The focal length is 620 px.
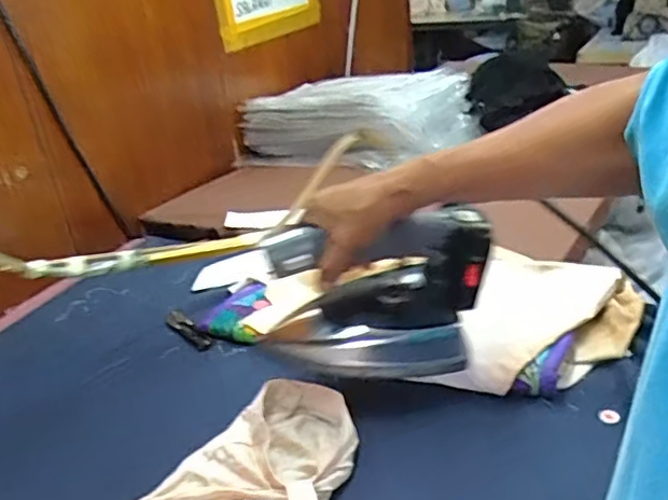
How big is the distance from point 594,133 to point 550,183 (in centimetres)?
4.5

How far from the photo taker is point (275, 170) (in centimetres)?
117.3

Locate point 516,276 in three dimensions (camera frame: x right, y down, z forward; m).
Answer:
(0.201, 0.029, 0.685)

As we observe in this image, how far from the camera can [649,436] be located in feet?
0.76

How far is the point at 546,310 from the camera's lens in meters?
0.64

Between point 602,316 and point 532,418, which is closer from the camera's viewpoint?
point 532,418

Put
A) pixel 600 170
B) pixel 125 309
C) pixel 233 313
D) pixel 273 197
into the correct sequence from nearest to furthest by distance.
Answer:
pixel 600 170 < pixel 233 313 < pixel 125 309 < pixel 273 197

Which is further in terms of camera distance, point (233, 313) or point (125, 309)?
point (125, 309)

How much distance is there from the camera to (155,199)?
120.9 centimetres

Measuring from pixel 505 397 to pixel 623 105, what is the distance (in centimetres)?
29.2

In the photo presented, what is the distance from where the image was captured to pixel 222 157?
1.27m

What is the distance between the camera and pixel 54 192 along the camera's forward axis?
2.949 ft

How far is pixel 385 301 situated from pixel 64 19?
3.069ft

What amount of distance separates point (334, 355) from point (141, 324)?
323mm

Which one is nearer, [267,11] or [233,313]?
[233,313]

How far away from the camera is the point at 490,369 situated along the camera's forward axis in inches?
22.80

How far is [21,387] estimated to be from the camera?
68.7cm

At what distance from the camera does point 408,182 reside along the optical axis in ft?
1.58

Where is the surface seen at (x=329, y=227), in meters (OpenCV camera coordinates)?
(-0.004, -0.018, 0.506)

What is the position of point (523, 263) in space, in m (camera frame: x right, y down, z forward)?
(0.213, 0.015, 0.703)

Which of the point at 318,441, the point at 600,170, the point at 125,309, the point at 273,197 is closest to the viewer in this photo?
the point at 600,170

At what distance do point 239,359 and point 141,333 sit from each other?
0.14 metres

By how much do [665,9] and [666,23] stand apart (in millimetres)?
57
